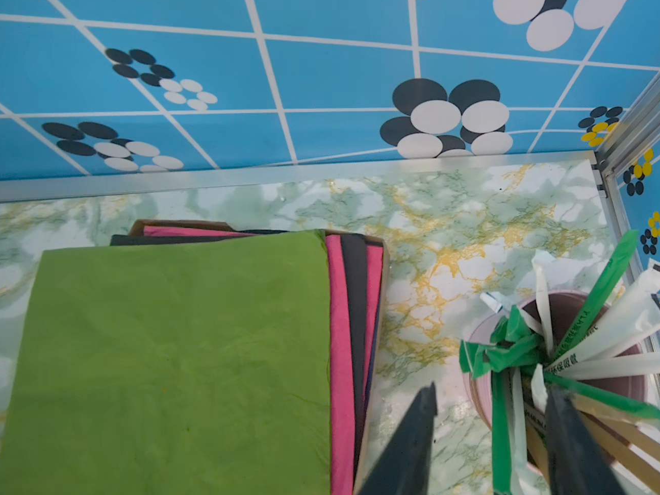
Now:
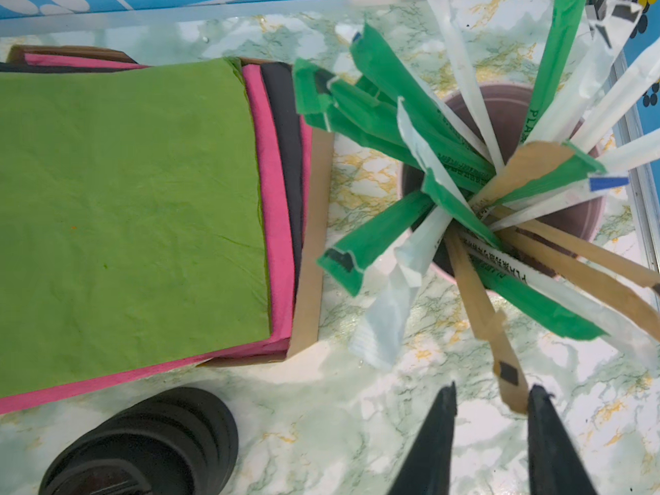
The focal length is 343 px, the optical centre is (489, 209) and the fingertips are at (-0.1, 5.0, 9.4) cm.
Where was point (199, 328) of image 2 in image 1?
[266, 494]
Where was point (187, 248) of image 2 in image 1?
[262, 408]
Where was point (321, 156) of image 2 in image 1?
[379, 307]
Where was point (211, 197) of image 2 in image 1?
[287, 355]
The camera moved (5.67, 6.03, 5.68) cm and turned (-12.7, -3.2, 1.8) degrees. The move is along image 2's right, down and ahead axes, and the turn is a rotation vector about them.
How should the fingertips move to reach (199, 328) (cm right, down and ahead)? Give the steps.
In image 1: (266, 494)
Lens distortion: small
Without the rotation = (266, 494) rotated by (12.7, 3.2, -1.8) degrees = (326, 383)
Parallax in x = 326 - 199 = 127 px
Pixels from centre = 326 - 489 = -163 px
Depth = (focal length × move right - pixels from centre × move ahead) / parallax = (343 × 5.67 - (-163) × 5.68) / 127 = (1944.81 - (-925.84)) / 127 = 2870.65 / 127 = 22.6 cm
Right of the camera ≈ -19.3 cm
Down from the camera ≈ 7.5 cm
From the fingertips = (right, down, depth) - fingertips = (-19.3, 7.5, 22.6) - (-0.1, 5.0, 9.4) = (-19.2, 2.5, 13.2) cm
Between the fingers? no
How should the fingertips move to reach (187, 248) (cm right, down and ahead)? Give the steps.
In image 1: (262, 408)
Lens distortion: small
Without the rotation = (262, 408) rotated by (12.7, 3.2, -1.8) degrees = (312, 318)
Parallax in x = 312 - 187 = 125 px
Pixels from centre = 312 - 489 = -177 px
Depth = (focal length × move right - pixels from centre × move ahead) / parallax = (343 × 5.67 - (-177) × 5.68) / 125 = (1944.81 - (-1005.36)) / 125 = 2950.17 / 125 = 23.6 cm
Right of the camera ≈ -21.0 cm
Down from the camera ≈ 2.6 cm
From the fingertips = (right, down, depth) - fingertips = (-21.0, 2.6, 23.6) - (-0.1, 5.0, 9.4) = (-20.9, -2.4, 14.2) cm
Between the fingers? no
